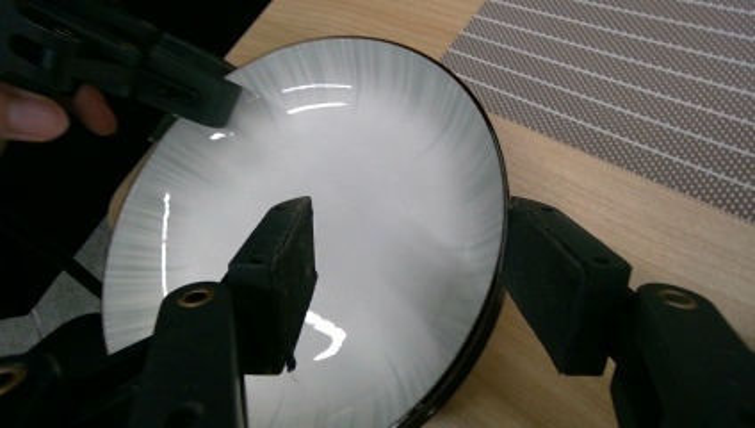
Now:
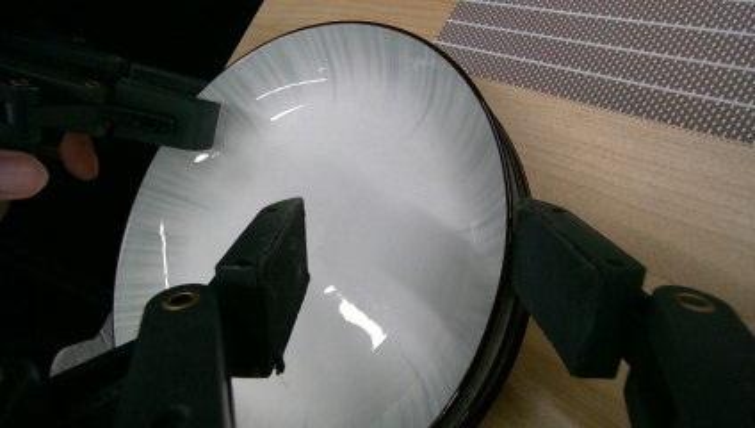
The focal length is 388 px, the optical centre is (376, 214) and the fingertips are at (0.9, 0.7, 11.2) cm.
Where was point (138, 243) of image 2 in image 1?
[140, 206]
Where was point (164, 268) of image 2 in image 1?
[163, 234]
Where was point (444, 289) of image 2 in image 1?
[431, 299]
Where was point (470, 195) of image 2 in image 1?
[470, 218]
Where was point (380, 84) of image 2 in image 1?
[401, 102]
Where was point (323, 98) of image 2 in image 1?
[344, 104]
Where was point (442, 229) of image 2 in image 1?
[438, 244]
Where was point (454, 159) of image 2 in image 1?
[460, 182]
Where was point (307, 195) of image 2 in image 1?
[315, 192]
